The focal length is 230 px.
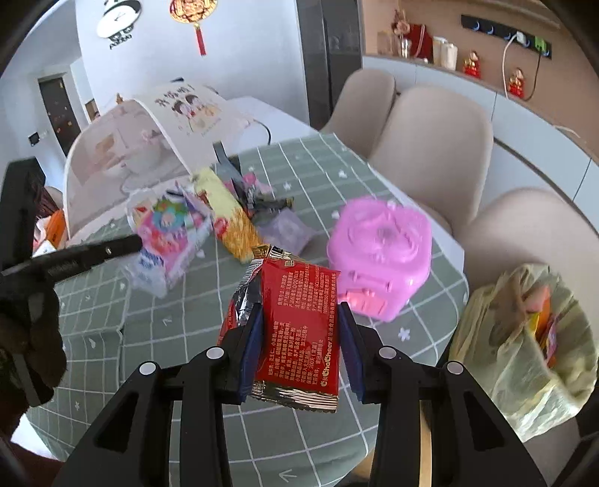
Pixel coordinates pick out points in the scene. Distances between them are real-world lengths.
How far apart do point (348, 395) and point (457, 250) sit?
232 mm

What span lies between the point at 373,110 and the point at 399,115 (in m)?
0.21

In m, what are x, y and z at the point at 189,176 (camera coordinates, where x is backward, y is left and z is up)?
(-0.435, 0.234, 0.160)

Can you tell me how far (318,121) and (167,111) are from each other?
1709 millimetres

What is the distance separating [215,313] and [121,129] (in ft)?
2.31

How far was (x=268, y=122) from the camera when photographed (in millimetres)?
624

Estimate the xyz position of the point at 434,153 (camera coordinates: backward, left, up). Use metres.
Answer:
(-0.661, -0.472, 0.347)

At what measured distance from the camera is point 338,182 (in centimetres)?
37.4

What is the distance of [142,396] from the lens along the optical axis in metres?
0.05

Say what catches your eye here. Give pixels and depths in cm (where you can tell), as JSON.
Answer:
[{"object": "red wrapper", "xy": [300, 326], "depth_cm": 11.3}, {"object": "yellowish trash bag", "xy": [524, 356]}]

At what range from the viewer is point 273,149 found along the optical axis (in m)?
0.48

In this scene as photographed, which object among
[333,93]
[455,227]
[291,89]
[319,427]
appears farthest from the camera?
[291,89]

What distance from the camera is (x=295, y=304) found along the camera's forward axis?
0.12 metres

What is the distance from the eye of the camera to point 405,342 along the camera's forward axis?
0.659 ft

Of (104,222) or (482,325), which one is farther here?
(104,222)

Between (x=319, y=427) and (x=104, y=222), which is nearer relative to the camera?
(x=319, y=427)

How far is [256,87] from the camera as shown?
159.9cm

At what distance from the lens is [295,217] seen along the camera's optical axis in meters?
0.33
